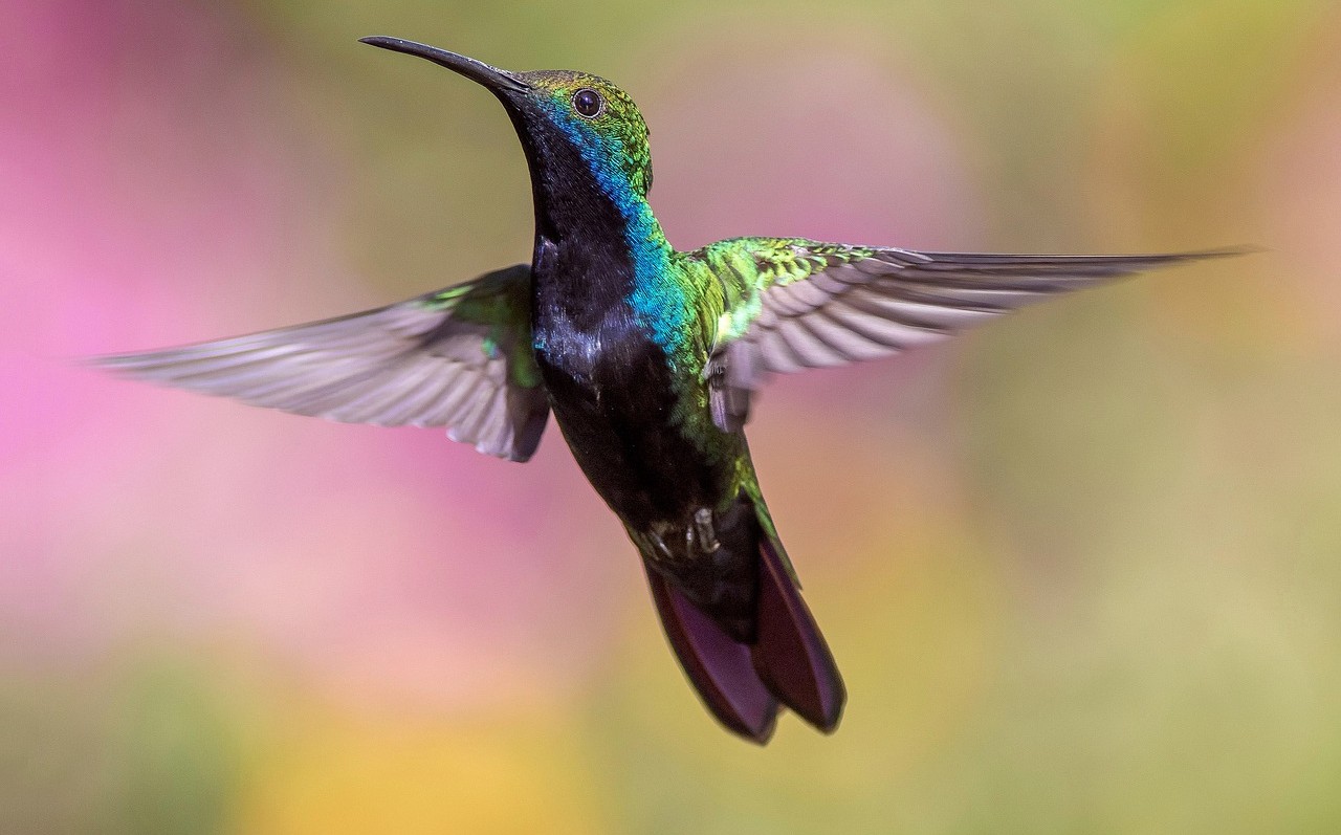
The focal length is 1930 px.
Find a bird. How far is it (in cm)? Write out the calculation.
Location: (641, 374)
Endpoints: (102, 358), (1229, 254)
Apparent size = sqrt((1229 - 102)^2 + (358 - 254)^2) = 1132 px
Physical size: about 15.2 cm
Depth = focal length * physical size / apparent size = 1930 * 15.2 / 1132 = 25.9 cm
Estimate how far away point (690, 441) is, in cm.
25.5
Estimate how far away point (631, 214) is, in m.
0.249
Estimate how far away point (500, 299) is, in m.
0.283
